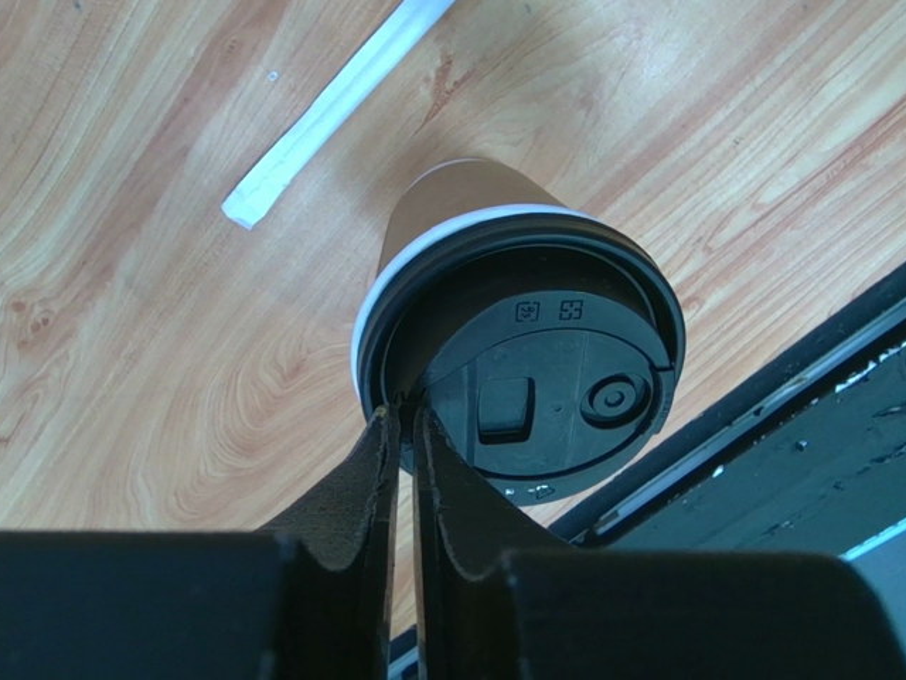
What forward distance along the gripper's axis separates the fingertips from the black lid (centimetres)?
1.4 centimetres
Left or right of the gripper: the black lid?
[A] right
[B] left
A
